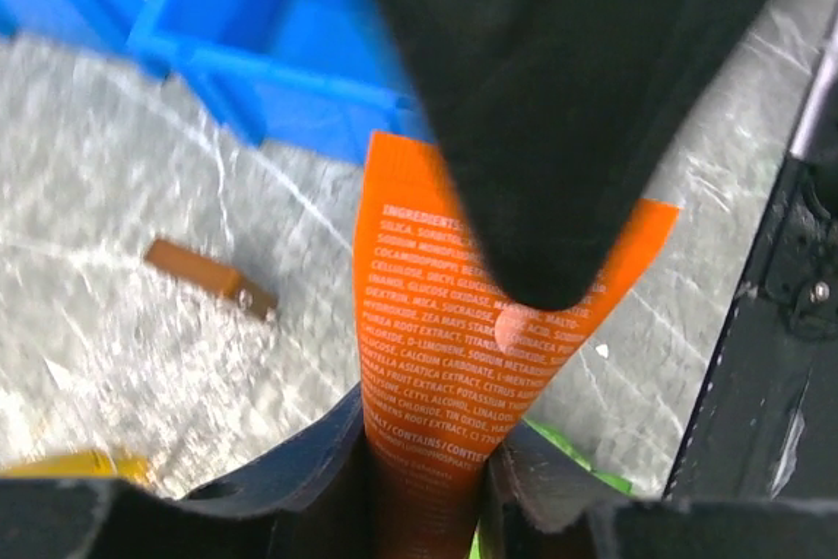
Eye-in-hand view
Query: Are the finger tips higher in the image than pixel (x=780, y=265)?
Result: no
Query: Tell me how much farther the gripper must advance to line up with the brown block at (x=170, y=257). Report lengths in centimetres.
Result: 15.8
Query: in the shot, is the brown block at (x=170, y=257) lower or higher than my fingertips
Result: higher
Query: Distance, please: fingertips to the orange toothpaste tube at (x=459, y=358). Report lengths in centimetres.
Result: 6.3
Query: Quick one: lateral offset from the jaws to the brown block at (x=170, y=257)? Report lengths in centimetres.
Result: left 16.5
